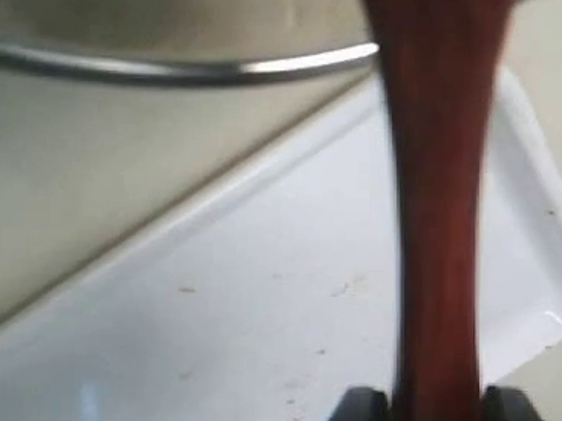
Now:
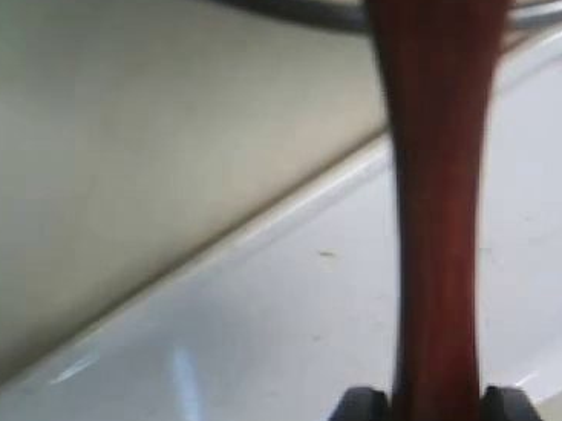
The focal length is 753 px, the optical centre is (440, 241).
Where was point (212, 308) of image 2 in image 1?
[77, 347]
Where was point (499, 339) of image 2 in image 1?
[384, 362]
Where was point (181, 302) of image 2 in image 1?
[43, 342]
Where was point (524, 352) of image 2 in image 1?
hidden
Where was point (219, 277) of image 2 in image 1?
[83, 316]
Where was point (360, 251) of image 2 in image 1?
[231, 283]
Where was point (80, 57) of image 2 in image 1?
out of view
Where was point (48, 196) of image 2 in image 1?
out of view
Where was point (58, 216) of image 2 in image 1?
out of view
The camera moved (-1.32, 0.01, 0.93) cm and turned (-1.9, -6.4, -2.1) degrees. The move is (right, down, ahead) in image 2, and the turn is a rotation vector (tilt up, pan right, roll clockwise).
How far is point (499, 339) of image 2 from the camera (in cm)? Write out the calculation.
In image 1: (384, 362)
Lens distortion: small
Corrected for the turn = (384, 362) rotated by (1.9, 6.4, 2.1) degrees = (464, 336)
Disparity in x = 464 − 499 = -35 px
Pixels from centre = 464 − 440 = 24 px
Depth = (focal length × move right − pixels from centre × move ahead) ÷ disparity = (753 × (-1.32) − 24 × 0.93) ÷ (-35) = (-993.96 − 22.32) ÷ (-35) = -1016.28 ÷ (-35) = 29.0 cm
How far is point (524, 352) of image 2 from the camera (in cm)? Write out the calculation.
In image 1: hidden, so can't triangulate
Depth by eye ≈ 30.0 cm
